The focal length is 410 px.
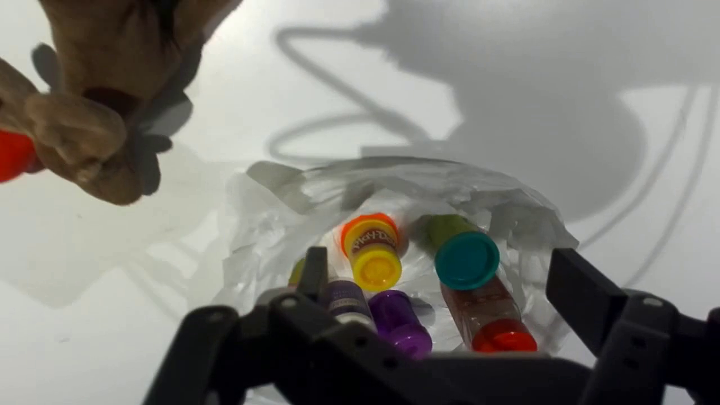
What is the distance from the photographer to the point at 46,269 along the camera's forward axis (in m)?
0.35

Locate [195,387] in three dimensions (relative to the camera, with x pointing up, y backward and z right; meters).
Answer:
(-0.037, -0.084, -0.034)

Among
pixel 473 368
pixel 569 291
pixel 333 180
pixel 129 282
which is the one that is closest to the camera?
pixel 473 368

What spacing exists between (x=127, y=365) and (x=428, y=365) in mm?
421

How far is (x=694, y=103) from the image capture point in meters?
0.34

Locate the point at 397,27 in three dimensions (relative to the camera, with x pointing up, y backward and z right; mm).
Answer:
(127, -294, 25)

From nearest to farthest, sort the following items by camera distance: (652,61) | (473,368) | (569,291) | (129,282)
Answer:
(473,368) → (569,291) → (652,61) → (129,282)

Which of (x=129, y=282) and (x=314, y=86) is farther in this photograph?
(x=129, y=282)

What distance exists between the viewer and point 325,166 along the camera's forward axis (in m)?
0.34

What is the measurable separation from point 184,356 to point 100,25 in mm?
195

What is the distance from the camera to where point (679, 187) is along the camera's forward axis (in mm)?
377

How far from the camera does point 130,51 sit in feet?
0.75

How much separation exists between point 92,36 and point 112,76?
1.01 inches

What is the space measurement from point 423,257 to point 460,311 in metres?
0.07

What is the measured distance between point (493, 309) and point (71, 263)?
34.9 cm

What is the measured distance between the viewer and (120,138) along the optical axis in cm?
23.7

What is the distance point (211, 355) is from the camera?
0.09 metres

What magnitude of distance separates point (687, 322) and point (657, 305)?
0.01 m

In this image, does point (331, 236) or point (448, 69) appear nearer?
point (448, 69)

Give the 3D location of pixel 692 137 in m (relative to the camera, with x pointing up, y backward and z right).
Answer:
(0.058, -0.355, 0.284)

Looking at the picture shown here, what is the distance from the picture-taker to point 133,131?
1.009 feet

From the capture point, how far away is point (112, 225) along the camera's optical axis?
0.34 meters

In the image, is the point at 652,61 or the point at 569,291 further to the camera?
the point at 652,61
